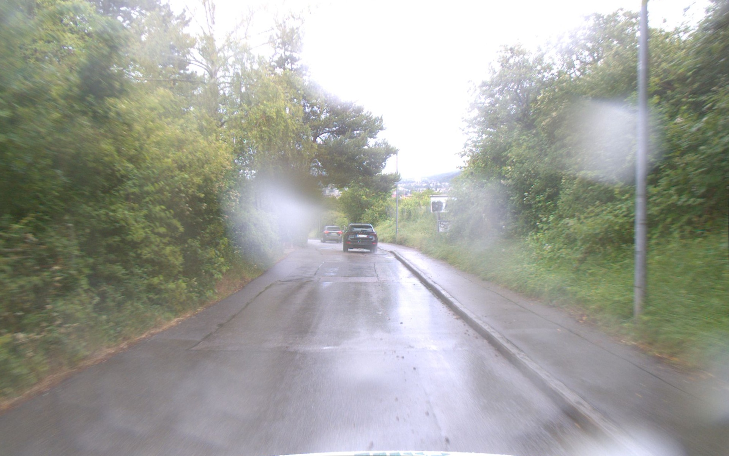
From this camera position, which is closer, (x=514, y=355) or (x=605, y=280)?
(x=514, y=355)

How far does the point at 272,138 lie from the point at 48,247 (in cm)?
864

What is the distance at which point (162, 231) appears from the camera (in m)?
9.23

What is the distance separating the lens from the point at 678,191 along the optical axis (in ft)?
27.8

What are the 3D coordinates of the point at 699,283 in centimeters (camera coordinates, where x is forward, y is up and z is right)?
(684, -63, 367)

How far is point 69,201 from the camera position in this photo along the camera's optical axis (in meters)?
7.71

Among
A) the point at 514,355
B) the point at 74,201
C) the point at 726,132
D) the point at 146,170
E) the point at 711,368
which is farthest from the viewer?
the point at 146,170

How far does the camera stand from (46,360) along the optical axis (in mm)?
5798

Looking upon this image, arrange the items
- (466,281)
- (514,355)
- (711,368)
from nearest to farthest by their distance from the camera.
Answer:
1. (711,368)
2. (514,355)
3. (466,281)

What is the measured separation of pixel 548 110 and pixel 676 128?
25.3ft

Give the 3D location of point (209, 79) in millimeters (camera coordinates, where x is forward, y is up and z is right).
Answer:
(19045, 4288, -5002)

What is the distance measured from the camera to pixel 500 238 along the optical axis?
700 inches

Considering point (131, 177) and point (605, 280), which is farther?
point (605, 280)

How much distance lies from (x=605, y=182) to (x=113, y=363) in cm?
874

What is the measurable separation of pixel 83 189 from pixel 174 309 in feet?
9.36

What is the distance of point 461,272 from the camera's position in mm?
17151

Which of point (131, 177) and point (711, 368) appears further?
point (131, 177)

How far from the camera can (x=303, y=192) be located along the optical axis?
1557 inches

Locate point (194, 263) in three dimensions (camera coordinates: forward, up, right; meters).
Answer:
(12.32, -0.74, -3.55)

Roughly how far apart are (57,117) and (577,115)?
11.7 metres

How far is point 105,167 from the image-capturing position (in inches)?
330

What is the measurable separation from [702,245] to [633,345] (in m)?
2.21

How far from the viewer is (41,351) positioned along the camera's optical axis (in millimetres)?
5957
